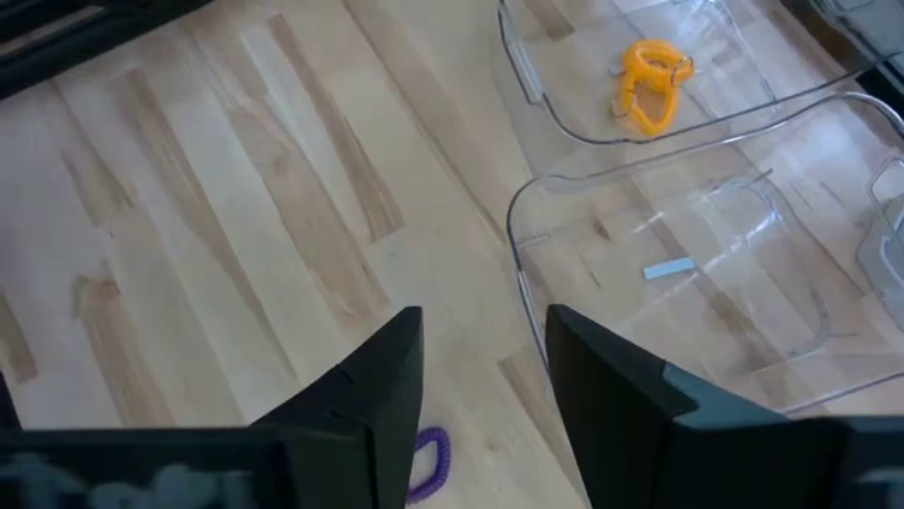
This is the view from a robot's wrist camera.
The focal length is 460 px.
An arrow in the image starts at the purple keychain at (434, 433) and ends at the orange spring keychain at (657, 64). Ignoring vertical movement, which way does it point, right or left?
(A) left
(B) right
-> B
Which way would you flick the orange spring keychain at (657, 64), right or left from the camera's view, to widen its gap to the purple keychain at (434, 433)?
(A) right
(B) left
-> A
